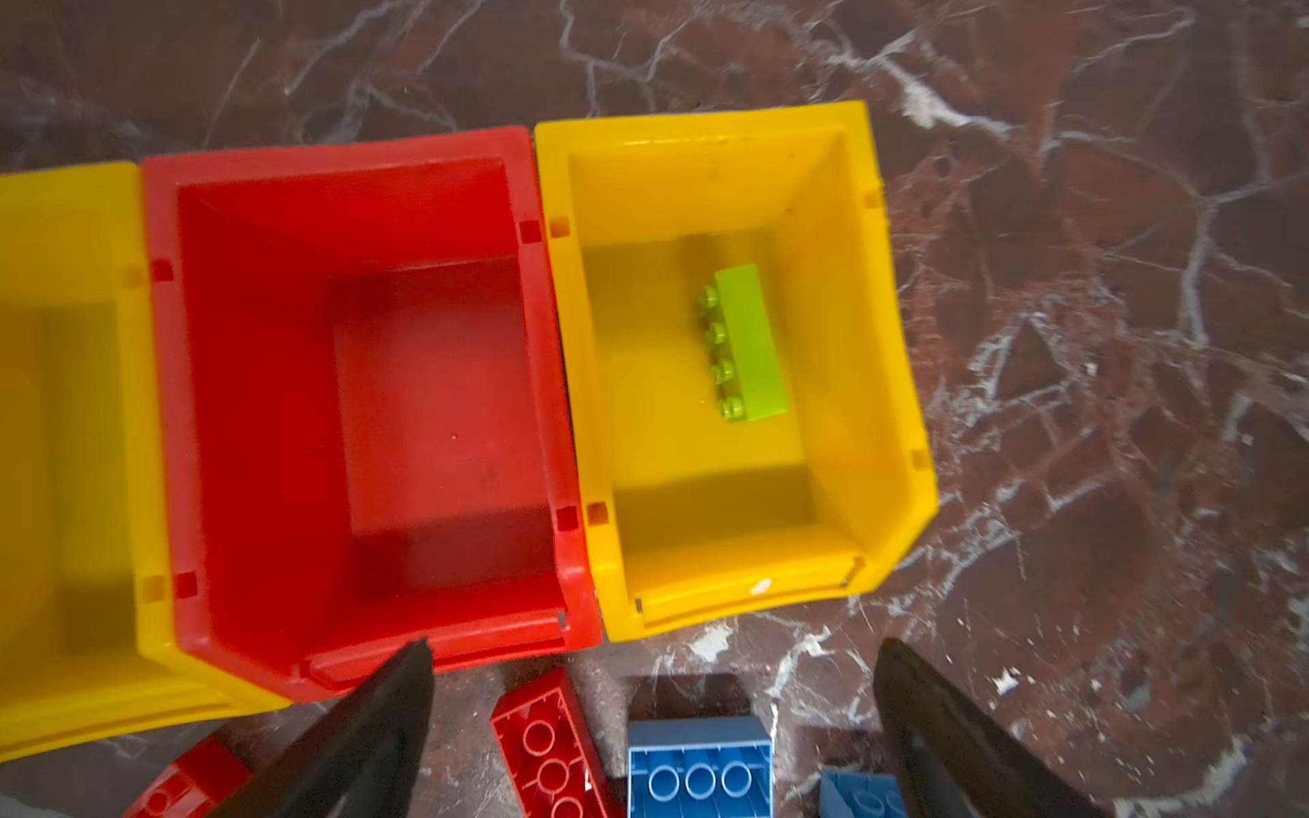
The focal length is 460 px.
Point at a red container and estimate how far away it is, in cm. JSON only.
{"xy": [370, 464], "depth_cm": 21.5}
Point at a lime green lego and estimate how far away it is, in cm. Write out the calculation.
Pixel: (738, 330)
Endpoints: (721, 270), (757, 419)
Span in the image = sqrt((757 - 721)^2 + (419 - 270)^2) = 153 px
True span: about 6.3 cm
Depth = focal length * true span / span in the image = 460 * 6.3 / 153 = 18.9 cm
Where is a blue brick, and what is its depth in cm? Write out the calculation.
Pixel: (697, 762)
Endpoints: (628, 767), (772, 767)
Span in the image = 772 - 628 = 144 px
True span: about 6.5 cm
Depth = focal length * true span / span in the image = 460 * 6.5 / 144 = 20.8 cm
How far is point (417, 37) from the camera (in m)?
0.232
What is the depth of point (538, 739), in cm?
19.6
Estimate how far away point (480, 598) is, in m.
0.197
